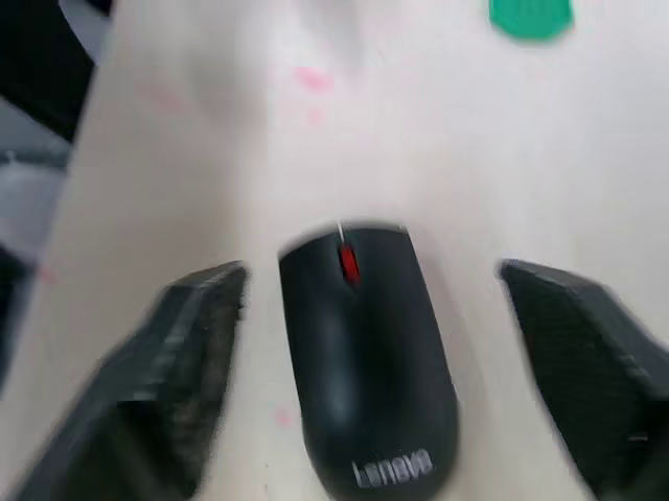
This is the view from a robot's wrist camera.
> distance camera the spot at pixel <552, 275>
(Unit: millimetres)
about 83 mm
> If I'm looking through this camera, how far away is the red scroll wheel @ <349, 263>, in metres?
about 0.161 m
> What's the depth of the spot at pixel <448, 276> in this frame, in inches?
about 7.1 in
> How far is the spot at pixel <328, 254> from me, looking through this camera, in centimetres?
about 16.3 cm
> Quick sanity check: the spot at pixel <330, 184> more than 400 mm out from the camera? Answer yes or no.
no
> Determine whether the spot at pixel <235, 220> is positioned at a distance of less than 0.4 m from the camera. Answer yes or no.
yes
